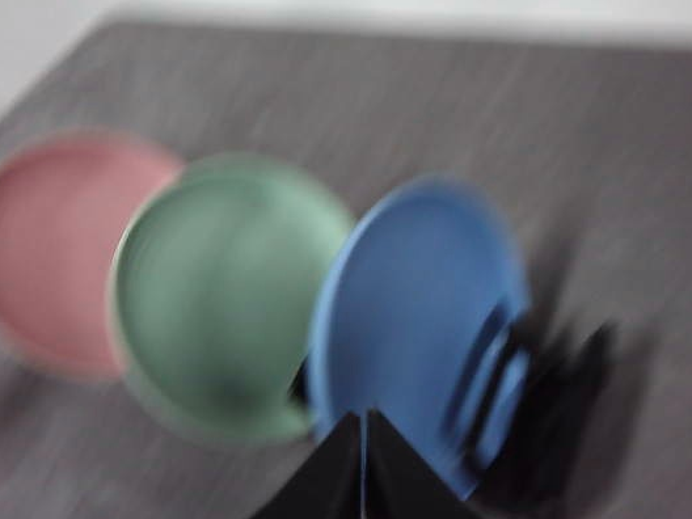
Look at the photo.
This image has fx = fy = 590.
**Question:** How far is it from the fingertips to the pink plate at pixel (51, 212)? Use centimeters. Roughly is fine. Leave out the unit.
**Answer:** 45

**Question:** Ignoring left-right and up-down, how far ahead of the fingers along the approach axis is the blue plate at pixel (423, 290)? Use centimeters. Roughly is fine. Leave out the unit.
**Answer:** 23

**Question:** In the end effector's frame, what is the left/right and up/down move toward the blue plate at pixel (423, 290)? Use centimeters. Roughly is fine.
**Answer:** 4 right and 6 down

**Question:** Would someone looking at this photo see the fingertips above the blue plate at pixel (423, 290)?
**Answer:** no

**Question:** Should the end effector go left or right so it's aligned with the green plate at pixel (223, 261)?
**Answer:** left

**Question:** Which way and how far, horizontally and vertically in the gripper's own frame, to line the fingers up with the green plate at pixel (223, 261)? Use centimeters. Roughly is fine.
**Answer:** 10 left and 6 down

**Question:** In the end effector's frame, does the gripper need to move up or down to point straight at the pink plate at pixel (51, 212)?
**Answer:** down

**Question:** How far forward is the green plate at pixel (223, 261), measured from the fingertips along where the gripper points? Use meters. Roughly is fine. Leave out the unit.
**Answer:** 0.30

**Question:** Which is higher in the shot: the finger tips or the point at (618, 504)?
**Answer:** the finger tips

